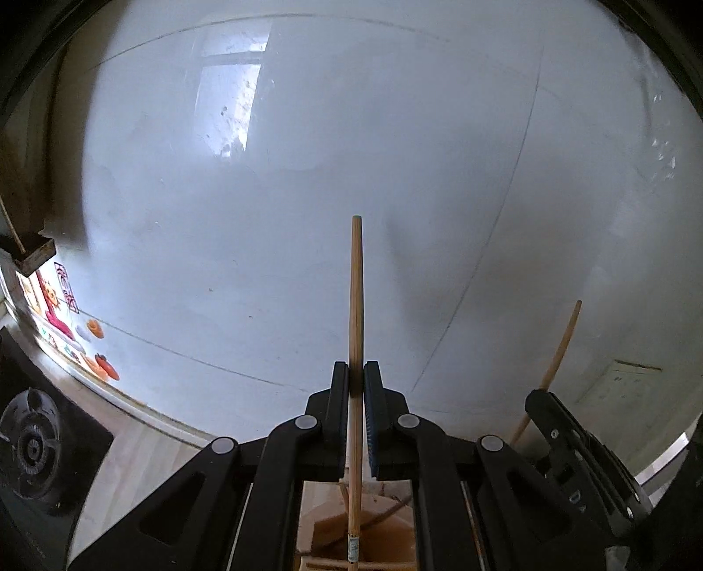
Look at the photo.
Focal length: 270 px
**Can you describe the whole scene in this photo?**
A black two-fingered gripper is in front of a glossy pale wall, with a thin wooden stick upright between its fingertips. A brownish container sits below it, and another stick leans on the right. A black stove burner and some colourful food-themed stickers are on the left.

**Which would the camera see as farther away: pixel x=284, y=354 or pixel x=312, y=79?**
Pixel x=284, y=354 sits farther back.

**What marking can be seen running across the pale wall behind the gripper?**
Thin dark seam lines cross the wall, dividing it into large panels.

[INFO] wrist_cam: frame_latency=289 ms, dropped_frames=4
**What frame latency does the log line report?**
289 ms

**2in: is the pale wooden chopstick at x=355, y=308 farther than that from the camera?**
Yes

